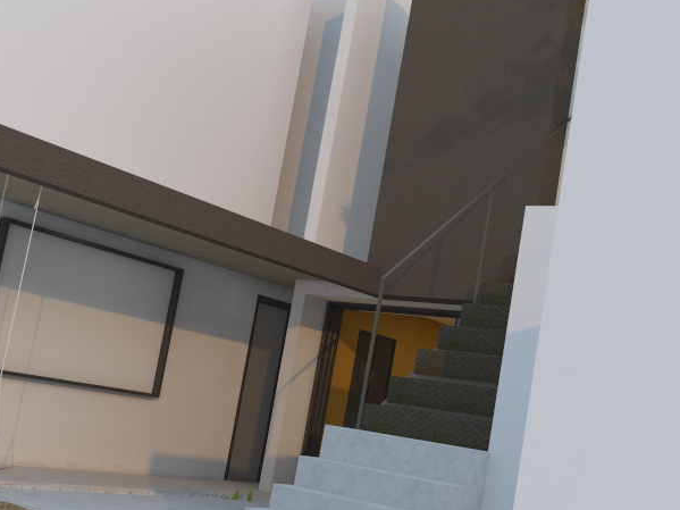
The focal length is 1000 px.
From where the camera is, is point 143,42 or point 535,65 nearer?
point 535,65

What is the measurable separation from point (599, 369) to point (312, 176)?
10.7 meters

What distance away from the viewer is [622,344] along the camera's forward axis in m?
1.24

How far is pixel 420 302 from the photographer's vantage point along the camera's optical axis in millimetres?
9466

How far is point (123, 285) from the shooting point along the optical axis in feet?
31.6

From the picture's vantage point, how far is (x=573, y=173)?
4.40ft

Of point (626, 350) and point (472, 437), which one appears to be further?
point (472, 437)

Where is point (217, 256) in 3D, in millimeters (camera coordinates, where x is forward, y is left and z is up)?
(9821, 1172, -16)

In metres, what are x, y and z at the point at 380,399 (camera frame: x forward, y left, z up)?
(11.44, -0.47, -1.66)

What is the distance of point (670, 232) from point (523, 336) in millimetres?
4731

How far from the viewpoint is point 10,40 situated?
874 cm

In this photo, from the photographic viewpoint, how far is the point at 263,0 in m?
11.0

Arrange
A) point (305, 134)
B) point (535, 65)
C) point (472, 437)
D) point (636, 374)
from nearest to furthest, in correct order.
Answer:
1. point (636, 374)
2. point (472, 437)
3. point (535, 65)
4. point (305, 134)

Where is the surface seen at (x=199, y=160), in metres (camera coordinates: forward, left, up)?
(10.33, 1.40, 0.94)

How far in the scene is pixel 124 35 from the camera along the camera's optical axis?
31.5 ft

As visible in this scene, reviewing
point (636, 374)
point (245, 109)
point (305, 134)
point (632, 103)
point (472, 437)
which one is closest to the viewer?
point (636, 374)

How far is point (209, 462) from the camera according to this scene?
34.6 feet

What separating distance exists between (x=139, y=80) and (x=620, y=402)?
8993 millimetres

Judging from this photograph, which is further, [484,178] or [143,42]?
[143,42]

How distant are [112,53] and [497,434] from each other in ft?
18.2

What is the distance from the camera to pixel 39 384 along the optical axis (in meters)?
9.00

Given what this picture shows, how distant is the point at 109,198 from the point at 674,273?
6239 mm

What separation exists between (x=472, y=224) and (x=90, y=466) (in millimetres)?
4168
